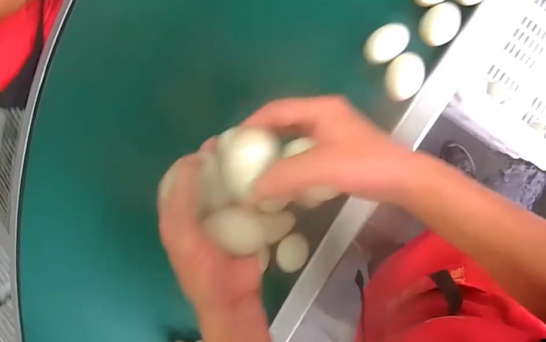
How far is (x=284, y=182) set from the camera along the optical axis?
282 millimetres

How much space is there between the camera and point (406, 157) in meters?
0.267

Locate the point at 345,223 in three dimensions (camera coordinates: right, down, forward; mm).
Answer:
(100, 72, 494)

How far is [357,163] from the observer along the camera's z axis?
0.270 meters

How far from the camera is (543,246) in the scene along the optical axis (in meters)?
0.229

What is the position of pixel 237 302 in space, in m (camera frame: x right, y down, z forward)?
(-0.035, 0.111, 0.302)

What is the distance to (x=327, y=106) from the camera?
291 millimetres

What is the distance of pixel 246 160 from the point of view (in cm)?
28.3

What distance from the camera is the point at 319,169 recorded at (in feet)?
0.903

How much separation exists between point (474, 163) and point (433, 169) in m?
1.083

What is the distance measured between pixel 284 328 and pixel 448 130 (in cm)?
92.9

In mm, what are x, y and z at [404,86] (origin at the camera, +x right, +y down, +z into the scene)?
(156, -107, 421)

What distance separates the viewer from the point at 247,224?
31.8 centimetres

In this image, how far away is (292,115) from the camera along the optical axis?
0.964 ft

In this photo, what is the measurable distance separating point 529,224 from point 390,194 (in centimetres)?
12.3
